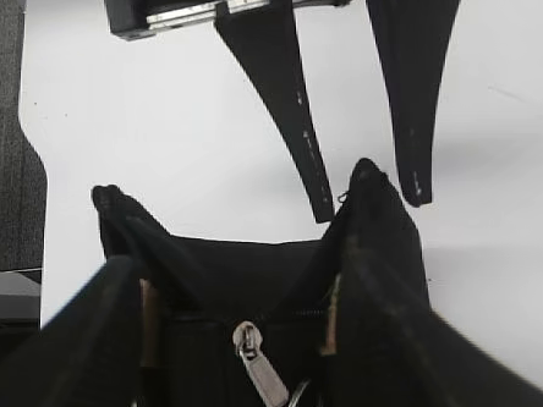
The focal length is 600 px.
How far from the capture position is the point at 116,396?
10.0 centimetres

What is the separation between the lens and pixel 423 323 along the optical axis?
9.3 cm

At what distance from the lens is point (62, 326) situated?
88mm

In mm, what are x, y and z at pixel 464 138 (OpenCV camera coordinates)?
(129, -44, 409)

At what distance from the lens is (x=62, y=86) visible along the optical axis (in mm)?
465

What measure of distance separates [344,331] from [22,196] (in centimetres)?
125.6

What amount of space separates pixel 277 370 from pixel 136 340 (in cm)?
8.1

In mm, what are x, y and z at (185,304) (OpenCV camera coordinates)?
(-28, 33, 198)

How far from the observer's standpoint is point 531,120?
1.340 feet

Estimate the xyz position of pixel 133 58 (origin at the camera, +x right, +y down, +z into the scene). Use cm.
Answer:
(-10.8, -11.4, 46.3)

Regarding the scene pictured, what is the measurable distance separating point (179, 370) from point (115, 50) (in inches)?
13.48

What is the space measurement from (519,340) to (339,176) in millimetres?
147

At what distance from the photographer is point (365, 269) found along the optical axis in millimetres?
110

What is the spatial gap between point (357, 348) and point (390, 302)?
13 mm

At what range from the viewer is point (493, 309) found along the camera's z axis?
37.1cm

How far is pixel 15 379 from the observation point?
0.075m

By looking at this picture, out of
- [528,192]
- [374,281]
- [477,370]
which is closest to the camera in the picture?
[477,370]

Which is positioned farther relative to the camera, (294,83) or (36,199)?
(36,199)

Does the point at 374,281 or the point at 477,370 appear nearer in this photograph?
the point at 477,370

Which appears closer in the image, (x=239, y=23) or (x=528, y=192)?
(x=239, y=23)

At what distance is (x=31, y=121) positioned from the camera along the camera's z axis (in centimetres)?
46.0

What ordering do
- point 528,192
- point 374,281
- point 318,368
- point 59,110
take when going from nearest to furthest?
1. point 374,281
2. point 318,368
3. point 528,192
4. point 59,110

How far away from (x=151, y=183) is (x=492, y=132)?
23.7 centimetres
